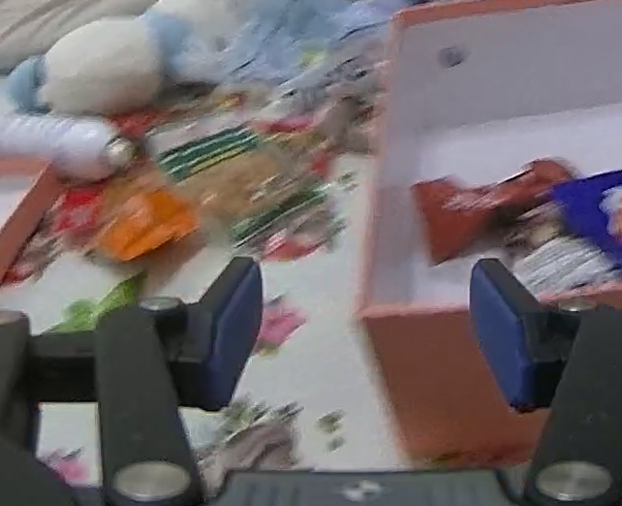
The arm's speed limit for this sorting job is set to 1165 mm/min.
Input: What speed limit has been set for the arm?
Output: 1165 mm/min
Input: Depth to the spot at pixel [474, 144], please. Use meters. Answer in JSON.
Output: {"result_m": 0.587}
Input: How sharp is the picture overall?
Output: It is rather blurry, with soft and smeared detail.
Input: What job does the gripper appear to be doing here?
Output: It seems to be moving small wrapped items into or out of a box.
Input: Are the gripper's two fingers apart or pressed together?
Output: They are apart, with a wide gap between them.
Input: Estimate how far from the lens the red packet at [471, 206] is. Use meters. Answer in JSON.
Output: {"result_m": 0.477}
